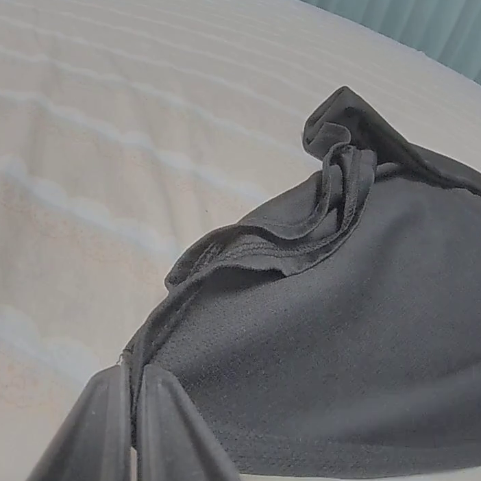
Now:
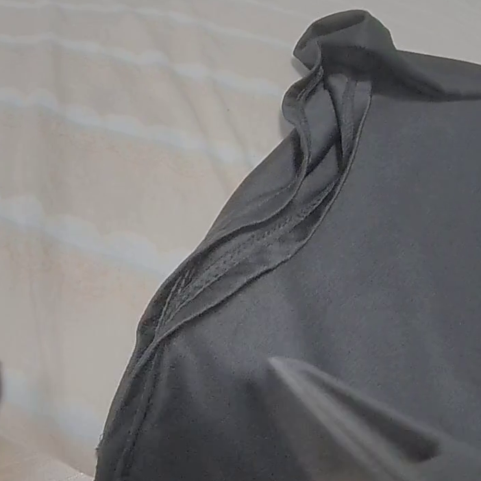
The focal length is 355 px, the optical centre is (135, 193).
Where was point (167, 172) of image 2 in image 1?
[126, 274]
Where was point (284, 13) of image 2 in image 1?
[280, 109]
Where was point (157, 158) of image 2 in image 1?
[119, 257]
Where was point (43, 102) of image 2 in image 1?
[12, 169]
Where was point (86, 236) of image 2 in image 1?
[24, 335]
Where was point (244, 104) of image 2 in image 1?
[224, 207]
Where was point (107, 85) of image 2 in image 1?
[83, 163]
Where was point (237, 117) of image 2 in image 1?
[213, 221]
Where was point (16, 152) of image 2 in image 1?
out of view
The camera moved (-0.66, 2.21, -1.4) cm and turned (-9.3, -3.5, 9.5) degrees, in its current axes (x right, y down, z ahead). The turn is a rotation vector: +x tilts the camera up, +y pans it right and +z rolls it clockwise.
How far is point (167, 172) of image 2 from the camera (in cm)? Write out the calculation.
In image 1: (126, 274)
Lens distortion: small
With the camera's turn undone = (126, 274) rotated by (9.3, 3.5, -9.5) degrees = (156, 214)
Disparity in y = 214 - 172 = 42 px
Pixels from centre = 214 - 193 = 21 px
Depth = (focal length * move down - pixels from centre * move ahead) / disparity = (355 * 2.21 - 21 * (-1.4)) / 42 = (784.55 - (-29.4)) / 42 = 813.95 / 42 = 19.4 cm
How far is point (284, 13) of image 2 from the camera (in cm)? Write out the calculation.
In image 1: (280, 109)
Lens distortion: too large to triangulate
Estimated depth: about 31.9 cm
